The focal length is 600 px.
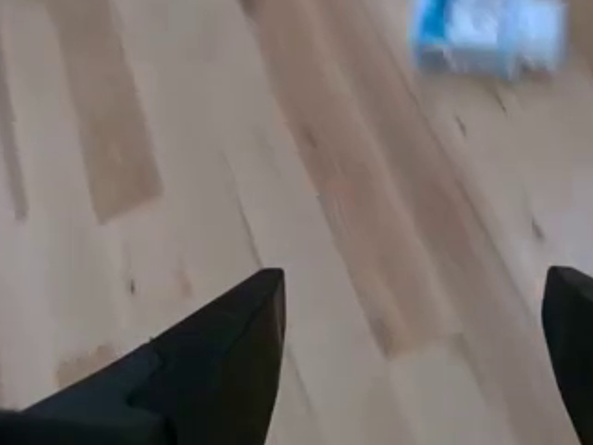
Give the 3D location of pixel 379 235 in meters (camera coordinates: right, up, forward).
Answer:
(0.047, -0.007, 0.336)

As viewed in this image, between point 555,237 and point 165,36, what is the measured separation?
0.967 ft

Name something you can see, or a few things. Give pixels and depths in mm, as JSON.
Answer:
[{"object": "fallen bottle", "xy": [490, 23], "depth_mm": 316}]

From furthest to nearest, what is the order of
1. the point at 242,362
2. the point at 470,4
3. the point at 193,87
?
the point at 193,87, the point at 470,4, the point at 242,362

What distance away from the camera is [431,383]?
0.993 ft

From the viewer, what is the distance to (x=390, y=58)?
0.37 metres

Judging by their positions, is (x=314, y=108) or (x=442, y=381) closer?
(x=442, y=381)

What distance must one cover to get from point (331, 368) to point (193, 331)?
24.9 cm

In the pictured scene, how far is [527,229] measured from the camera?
31.2 cm

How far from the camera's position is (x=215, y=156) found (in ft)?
1.26

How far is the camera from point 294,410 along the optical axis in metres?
0.32

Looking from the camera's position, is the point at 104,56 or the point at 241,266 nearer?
the point at 241,266

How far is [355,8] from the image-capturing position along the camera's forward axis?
0.39 metres

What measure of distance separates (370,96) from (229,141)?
9.3 centimetres

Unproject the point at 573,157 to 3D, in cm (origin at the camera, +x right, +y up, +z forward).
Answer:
(15.4, 3.6, 31.7)

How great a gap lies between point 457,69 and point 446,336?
15.8 centimetres

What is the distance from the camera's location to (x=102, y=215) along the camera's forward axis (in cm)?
39.3

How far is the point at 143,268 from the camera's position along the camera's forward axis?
0.37 meters
